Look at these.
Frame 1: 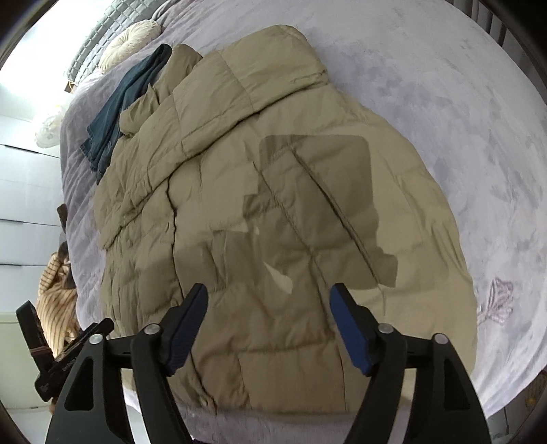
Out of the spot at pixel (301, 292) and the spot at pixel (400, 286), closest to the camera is the spot at pixel (400, 286).
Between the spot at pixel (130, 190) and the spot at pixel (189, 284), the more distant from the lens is the spot at pixel (130, 190).
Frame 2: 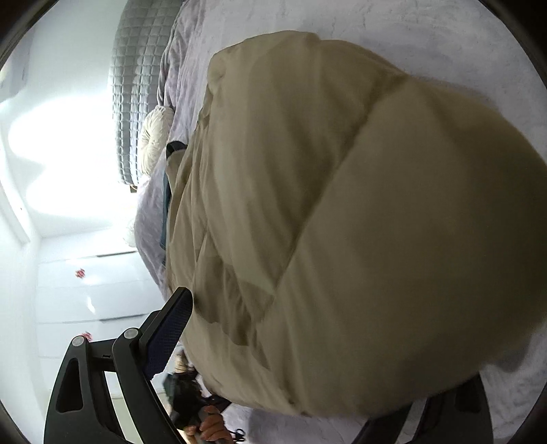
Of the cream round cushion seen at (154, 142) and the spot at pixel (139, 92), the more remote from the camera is the spot at pixel (139, 92).
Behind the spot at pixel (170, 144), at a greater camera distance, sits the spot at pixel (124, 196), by 130 centimeters.
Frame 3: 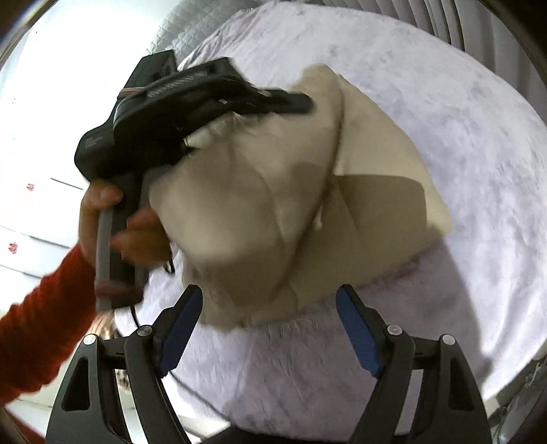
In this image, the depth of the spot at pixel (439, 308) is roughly 15 centimeters.
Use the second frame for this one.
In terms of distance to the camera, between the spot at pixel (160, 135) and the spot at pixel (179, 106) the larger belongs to the spot at pixel (160, 135).
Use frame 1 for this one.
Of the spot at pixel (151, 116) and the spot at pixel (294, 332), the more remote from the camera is the spot at pixel (151, 116).
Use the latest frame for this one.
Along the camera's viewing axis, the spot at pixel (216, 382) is 27 centimeters out.
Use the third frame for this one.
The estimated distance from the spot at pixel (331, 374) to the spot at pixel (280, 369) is 6 centimeters.
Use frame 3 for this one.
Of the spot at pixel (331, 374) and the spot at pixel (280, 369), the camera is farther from the spot at pixel (280, 369).
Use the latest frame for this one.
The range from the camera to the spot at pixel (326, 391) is 17 centimeters.
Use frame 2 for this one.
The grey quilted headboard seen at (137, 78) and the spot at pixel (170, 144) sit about 103 centimeters from each other.
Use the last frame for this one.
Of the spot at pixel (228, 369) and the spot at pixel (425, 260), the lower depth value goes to the spot at pixel (425, 260).
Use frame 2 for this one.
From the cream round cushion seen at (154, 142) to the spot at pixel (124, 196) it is 135 centimeters.
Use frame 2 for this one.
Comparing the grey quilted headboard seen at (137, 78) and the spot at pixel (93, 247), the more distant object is the spot at pixel (93, 247).
